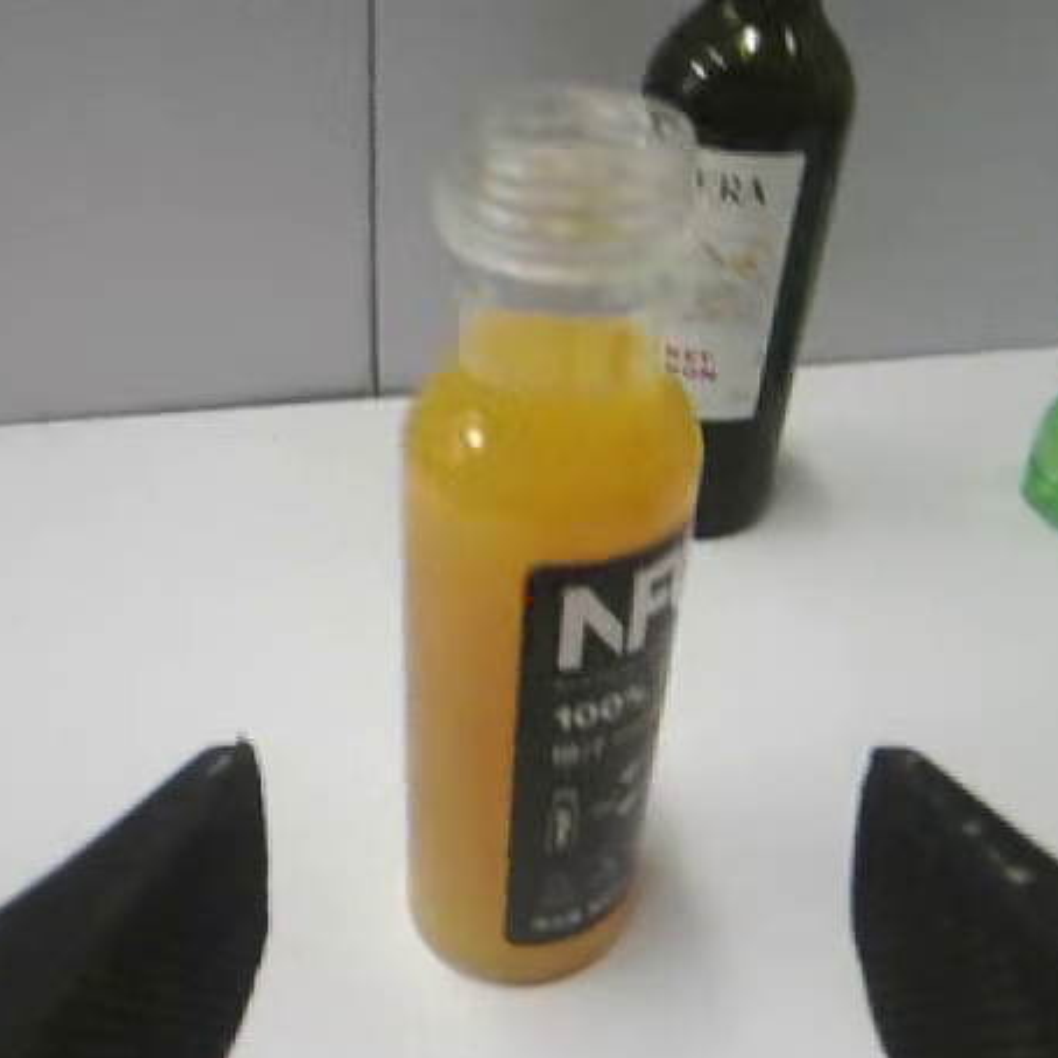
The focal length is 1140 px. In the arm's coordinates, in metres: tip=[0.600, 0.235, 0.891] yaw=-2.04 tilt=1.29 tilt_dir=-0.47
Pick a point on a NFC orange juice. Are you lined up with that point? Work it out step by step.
NFC orange juice: pixel (551, 632)
Spot straight below the gripper: below the picture
Error right in the picture ≈ 0.000 m
Error up in the picture ≈ 0.074 m
Picture right, in the arm's axes = (cos(yaw), sin(yaw)) = (cos(-2.04), sin(-2.04)) = (-0.452, -0.892)
Picture up, in the arm's axes = (-sin(yaw), cos(yaw)) = (0.892, -0.452)
Move = error right × picture right + error up × picture up = 0.000 × (-0.452, -0.892) + 0.074 × (0.892, -0.452) = (0.066, -0.033) m
Goal = tip + move = (0.600, 0.235) + (0.066, -0.033) = (0.666, 0.202) m
Length of the move = √(0.066² + (-0.033)²) = 0.074 m
Lined up (within 0.02 m)? 0.074 ≥ 0.02, so no
